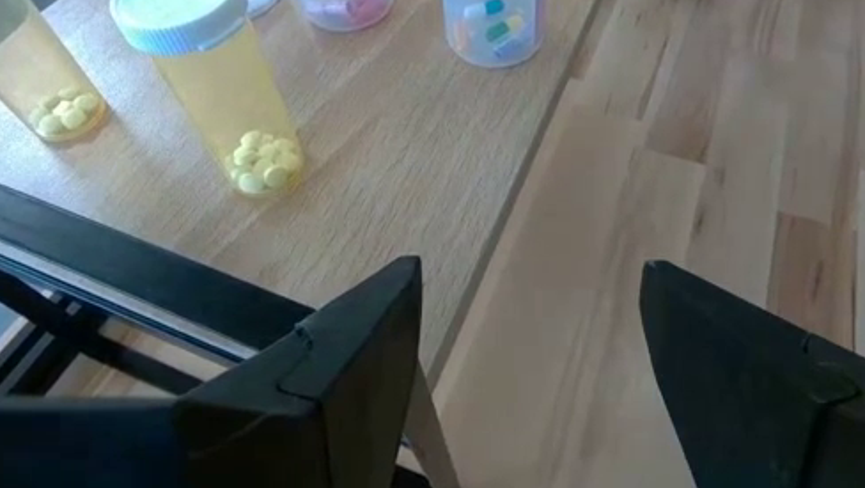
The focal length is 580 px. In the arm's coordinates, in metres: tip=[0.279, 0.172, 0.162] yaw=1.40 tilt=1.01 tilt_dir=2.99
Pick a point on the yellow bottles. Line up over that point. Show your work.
Yellow bottles: at (210, 66)
Going straight down, the gripper lands at: (528, 481)
Gap right in the image ≈ -0.071 m
Gap up in the image ≈ 0.047 m
Image right, in the arm's axes = (cos(yaw), sin(yaw)) = (cos(1.40), sin(1.40)) = (0.170, 0.985)
Image up, in the arm's axes = (-sin(yaw), cos(yaw)) = (-0.985, 0.170)
Move = gap right × image right + gap up × image up = -0.071 × (0.170, 0.985) + 0.047 × (-0.985, 0.170) = (-0.058, -0.062) m
Goal = tip + move = (0.279, 0.172) + (-0.058, -0.062) = (0.221, 0.110) m
Distance to move = √((-0.058)² + (-0.062)²) = 0.085 m
Lined up already (within 0.02 m)? 0.085 ≥ 0.02, so no
